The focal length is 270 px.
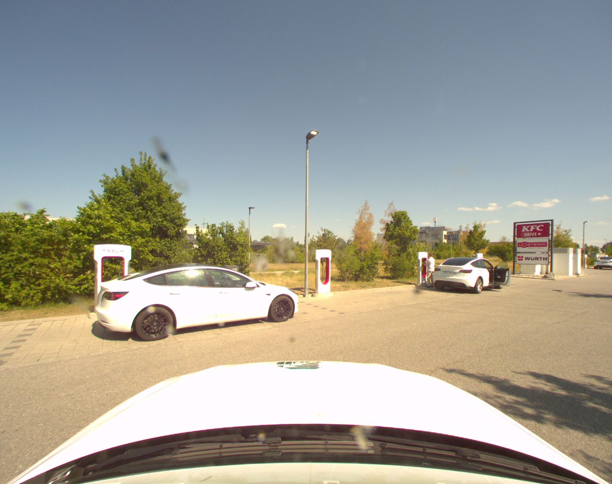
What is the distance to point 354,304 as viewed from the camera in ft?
30.2

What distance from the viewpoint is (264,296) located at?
6533 millimetres

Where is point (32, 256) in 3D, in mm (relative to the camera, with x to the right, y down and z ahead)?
(-7741, 397, 7426)

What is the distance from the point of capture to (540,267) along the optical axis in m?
23.7

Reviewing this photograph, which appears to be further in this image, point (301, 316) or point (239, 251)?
point (239, 251)

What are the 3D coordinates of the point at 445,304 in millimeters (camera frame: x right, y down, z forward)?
(4695, 2094, 9392)

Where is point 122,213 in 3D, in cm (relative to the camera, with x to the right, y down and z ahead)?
(-748, -113, 1089)

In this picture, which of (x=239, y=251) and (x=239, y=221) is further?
(x=239, y=221)

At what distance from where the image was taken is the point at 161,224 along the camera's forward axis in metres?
11.4

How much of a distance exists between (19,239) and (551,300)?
56.3 ft

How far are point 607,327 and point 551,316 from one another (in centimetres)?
120

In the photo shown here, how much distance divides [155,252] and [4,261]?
4788 mm

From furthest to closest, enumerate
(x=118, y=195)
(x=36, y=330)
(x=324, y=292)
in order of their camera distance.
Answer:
1. (x=118, y=195)
2. (x=324, y=292)
3. (x=36, y=330)

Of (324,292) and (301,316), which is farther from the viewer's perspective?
(324,292)

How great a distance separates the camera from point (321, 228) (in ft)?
139

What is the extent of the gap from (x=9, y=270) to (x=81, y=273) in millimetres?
1567

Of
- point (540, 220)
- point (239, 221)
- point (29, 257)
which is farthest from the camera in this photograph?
point (239, 221)

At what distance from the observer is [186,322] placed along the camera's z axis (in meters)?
5.45

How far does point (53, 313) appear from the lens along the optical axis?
6.75 metres

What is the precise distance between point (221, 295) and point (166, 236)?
8.62 m

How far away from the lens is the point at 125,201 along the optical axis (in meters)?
11.1

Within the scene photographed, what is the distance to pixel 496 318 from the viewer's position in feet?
23.3

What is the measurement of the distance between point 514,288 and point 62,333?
60.0ft
